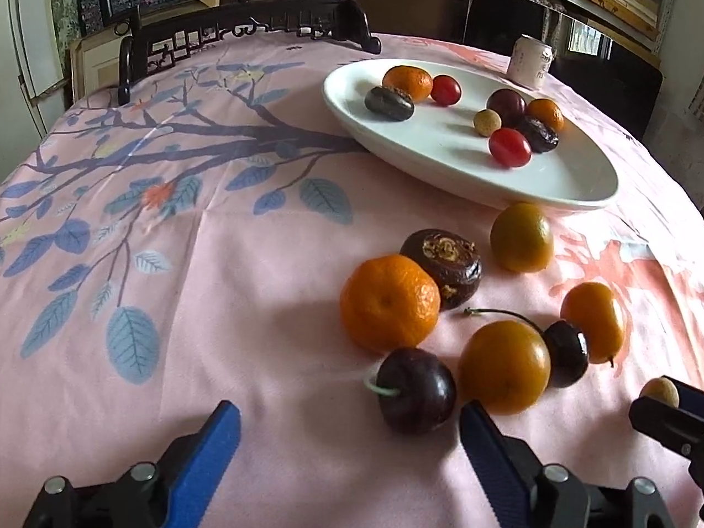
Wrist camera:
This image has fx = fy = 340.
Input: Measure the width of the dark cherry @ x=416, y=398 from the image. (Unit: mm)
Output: 27 millimetres
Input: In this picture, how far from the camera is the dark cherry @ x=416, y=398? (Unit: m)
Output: 0.107 metres
